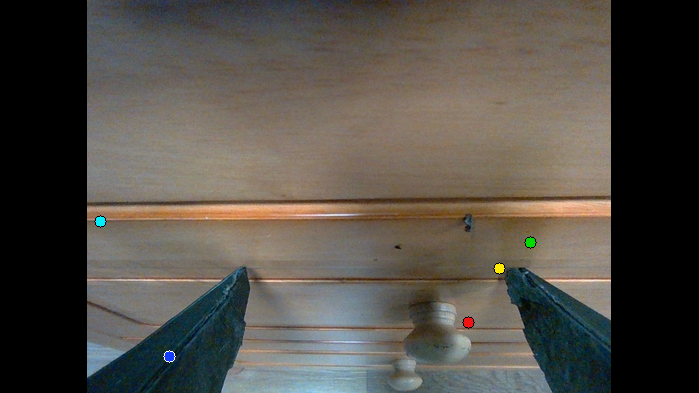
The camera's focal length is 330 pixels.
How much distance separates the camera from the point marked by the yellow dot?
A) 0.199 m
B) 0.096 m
B
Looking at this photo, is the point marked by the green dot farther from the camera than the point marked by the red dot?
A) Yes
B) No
B
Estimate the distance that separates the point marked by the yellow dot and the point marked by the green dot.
0.016 m.
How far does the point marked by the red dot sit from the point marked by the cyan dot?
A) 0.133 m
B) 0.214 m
A
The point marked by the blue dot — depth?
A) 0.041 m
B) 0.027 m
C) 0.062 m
C
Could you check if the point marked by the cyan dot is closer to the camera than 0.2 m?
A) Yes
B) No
A
